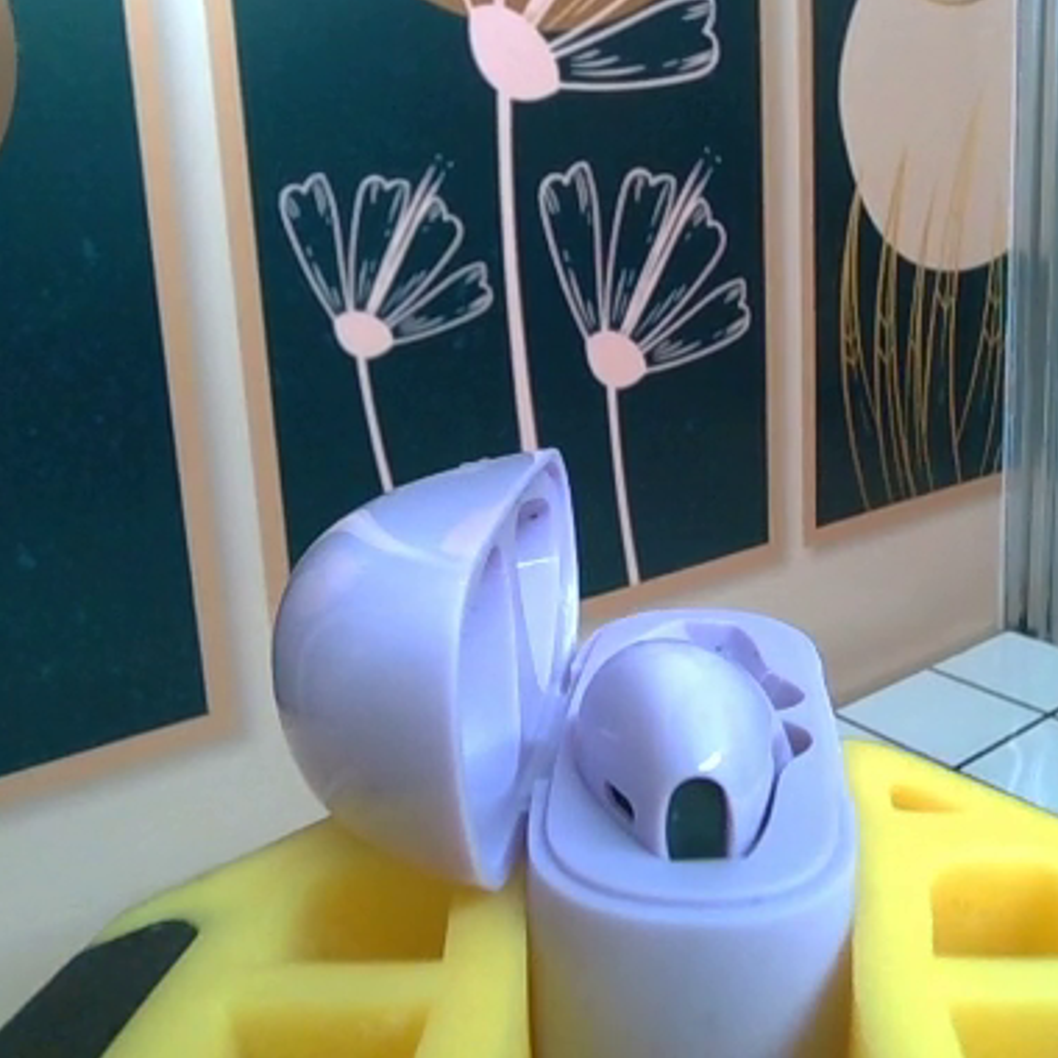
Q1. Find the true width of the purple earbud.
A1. 1.4 cm

